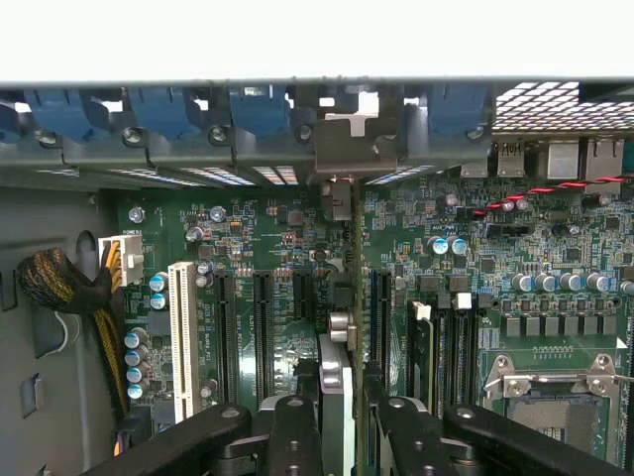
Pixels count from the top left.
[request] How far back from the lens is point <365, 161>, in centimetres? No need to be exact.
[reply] 10 cm
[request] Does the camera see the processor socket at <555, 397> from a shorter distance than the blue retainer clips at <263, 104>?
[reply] no
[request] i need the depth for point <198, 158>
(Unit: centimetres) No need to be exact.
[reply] 10 cm
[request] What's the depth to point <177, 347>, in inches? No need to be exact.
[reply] 8 in
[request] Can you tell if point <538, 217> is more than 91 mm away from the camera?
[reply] yes
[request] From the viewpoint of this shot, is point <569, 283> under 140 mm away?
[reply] no
